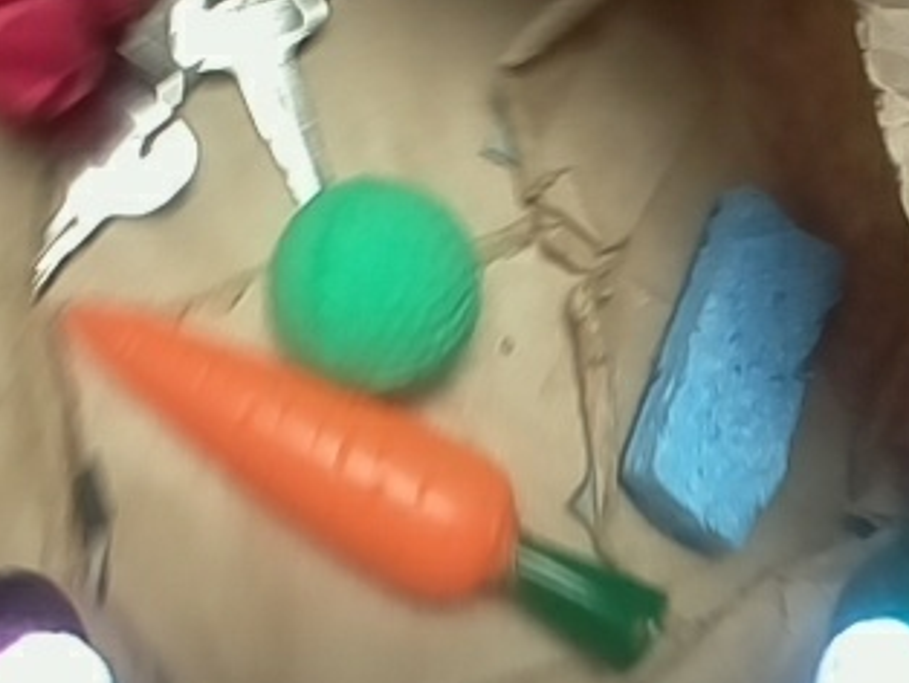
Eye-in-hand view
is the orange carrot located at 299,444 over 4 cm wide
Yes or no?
No.

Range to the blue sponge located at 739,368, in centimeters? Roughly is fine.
19 cm.

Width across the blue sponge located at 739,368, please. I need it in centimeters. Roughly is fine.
3 cm.

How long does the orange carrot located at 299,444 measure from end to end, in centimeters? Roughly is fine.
10 cm.

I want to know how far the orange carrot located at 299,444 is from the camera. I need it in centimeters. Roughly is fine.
18 cm.

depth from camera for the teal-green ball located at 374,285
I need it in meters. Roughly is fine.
0.18 m.

